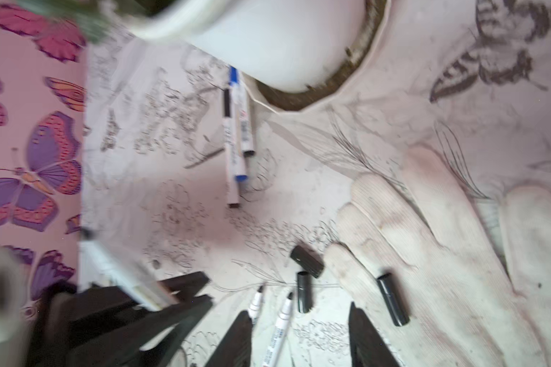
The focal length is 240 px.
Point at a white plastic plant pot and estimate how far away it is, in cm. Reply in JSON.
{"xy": [280, 27], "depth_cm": 15.6}
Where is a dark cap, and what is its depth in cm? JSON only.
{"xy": [304, 282], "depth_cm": 23.1}
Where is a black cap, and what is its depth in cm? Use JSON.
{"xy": [385, 282], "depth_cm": 18.7}
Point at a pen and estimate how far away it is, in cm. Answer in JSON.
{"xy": [285, 314], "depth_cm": 24.1}
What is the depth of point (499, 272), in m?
0.159
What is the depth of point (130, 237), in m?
0.430
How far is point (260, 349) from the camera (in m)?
0.270
